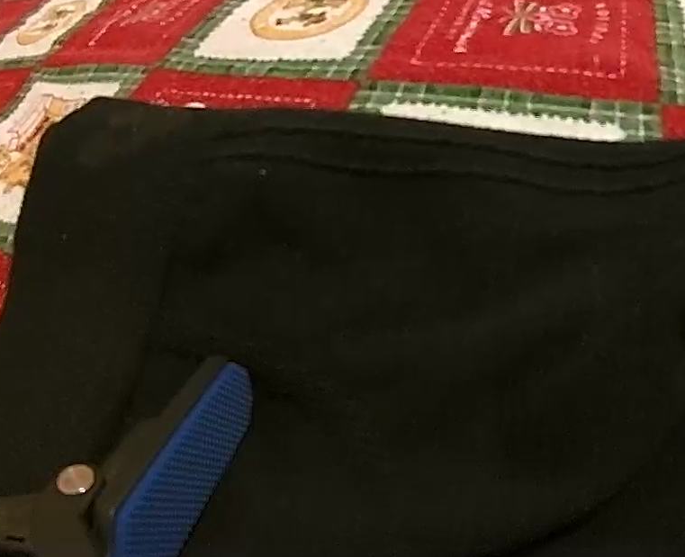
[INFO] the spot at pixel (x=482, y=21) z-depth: 0.185 metres.
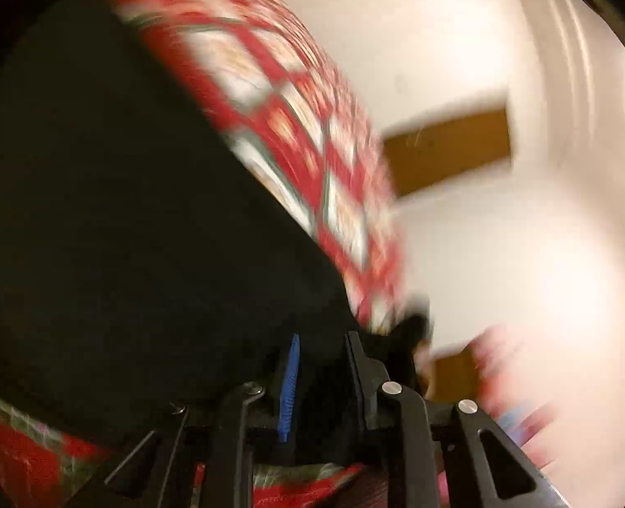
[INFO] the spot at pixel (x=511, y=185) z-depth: 2.134 metres.
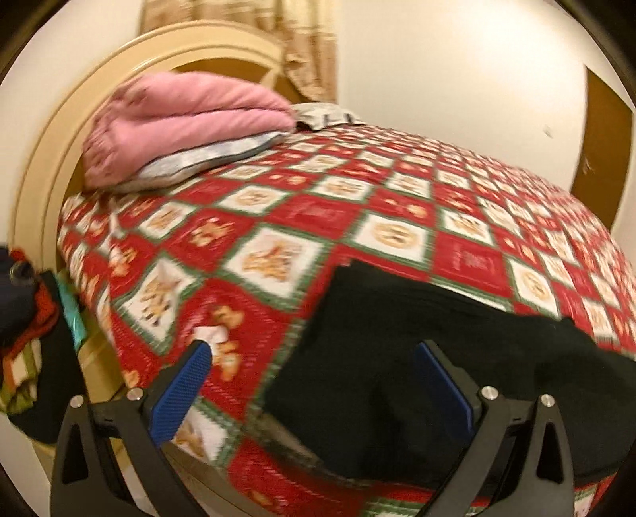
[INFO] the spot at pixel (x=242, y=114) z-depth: 0.470 metres.
